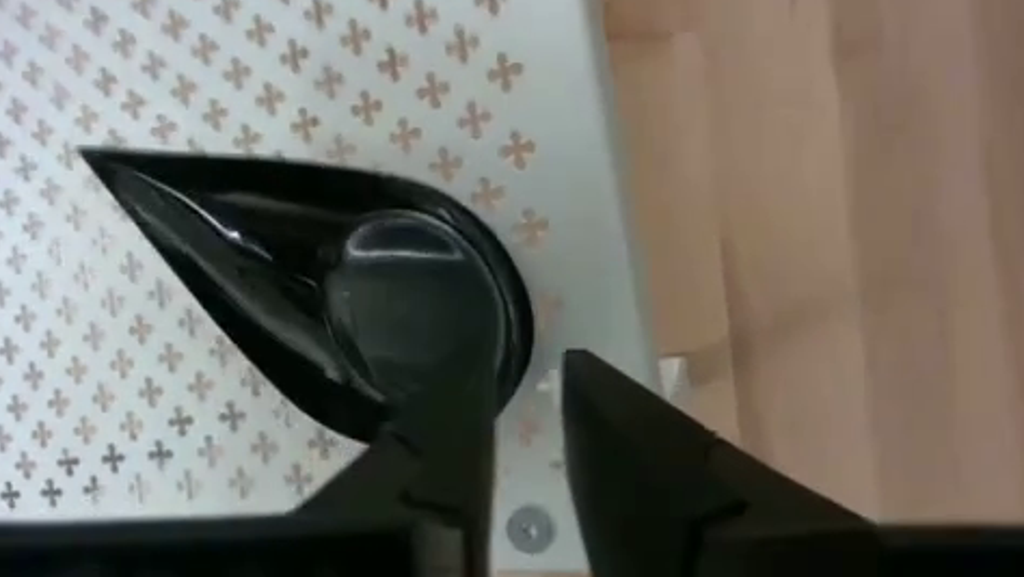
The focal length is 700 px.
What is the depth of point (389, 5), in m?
0.155
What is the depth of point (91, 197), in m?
0.185
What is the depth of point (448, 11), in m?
0.151
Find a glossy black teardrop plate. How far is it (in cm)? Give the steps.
Pixel: (348, 273)
Edges: (232, 339), (394, 177)
Size in the image = sqrt((394 - 232)^2 + (339 - 177)^2) = 229 px
Actual size: about 4.8 cm
Distance from the camera = focal length * actual size / size in the image = 700 * 4.8 / 229 = 14.7 cm
